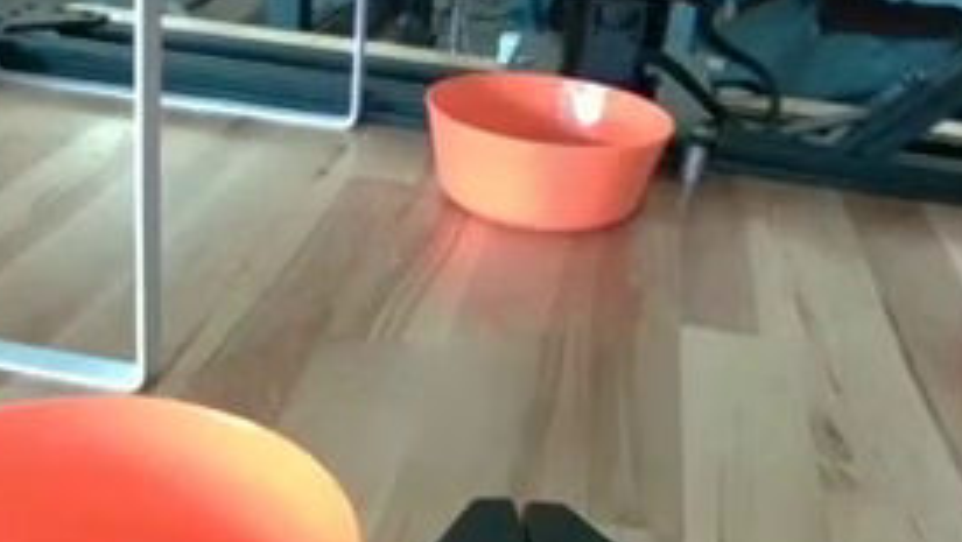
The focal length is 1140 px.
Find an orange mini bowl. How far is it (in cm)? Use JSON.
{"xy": [519, 162], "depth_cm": 52.3}
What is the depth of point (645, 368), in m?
0.43
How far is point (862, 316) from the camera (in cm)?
49.2
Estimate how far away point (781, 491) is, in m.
0.36
